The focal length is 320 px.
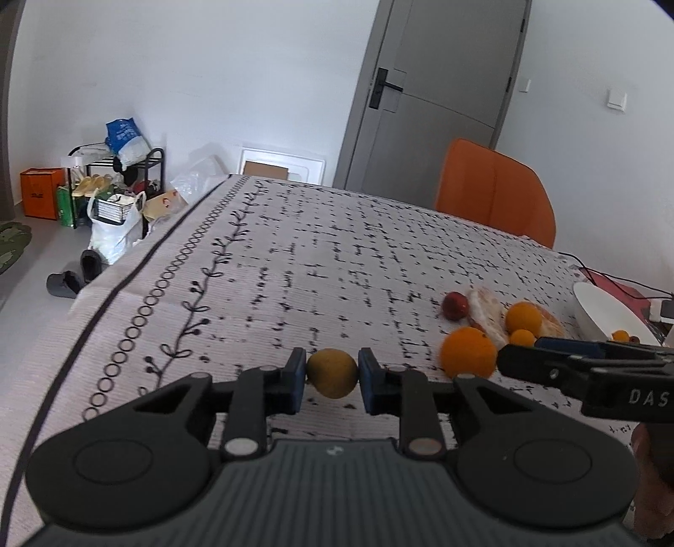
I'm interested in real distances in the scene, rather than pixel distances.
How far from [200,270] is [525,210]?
3.090 ft

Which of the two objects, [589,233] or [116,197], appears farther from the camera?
[116,197]

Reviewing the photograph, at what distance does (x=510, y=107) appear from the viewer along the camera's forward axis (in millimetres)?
1423

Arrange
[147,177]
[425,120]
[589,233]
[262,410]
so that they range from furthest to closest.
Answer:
[425,120]
[147,177]
[589,233]
[262,410]

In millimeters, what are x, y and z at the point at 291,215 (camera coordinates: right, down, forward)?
(-53, -82, 383)

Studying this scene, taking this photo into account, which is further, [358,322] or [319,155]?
[319,155]

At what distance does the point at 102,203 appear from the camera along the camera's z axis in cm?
123.2

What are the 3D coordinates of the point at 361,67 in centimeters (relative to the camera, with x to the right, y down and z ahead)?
(14.2, -111.1, 135.5)

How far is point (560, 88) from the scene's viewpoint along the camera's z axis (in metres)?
0.999

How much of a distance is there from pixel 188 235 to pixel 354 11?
5.398 feet

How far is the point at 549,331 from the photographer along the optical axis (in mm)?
265

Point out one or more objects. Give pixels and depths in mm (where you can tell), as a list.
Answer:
- orange chair (495, 193): 825 mm
- red fruit (454, 306): 260 mm
- yellow-green round fruit (332, 372): 130 mm
- white plate (607, 313)
- patterned tablecloth (321, 269): 283 mm

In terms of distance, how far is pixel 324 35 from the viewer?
4.126ft

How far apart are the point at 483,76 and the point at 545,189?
0.782 metres

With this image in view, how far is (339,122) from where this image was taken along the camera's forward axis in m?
1.530

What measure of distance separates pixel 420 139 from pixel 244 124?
96.9cm

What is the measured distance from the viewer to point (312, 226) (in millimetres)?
365

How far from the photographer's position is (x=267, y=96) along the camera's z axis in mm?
1428
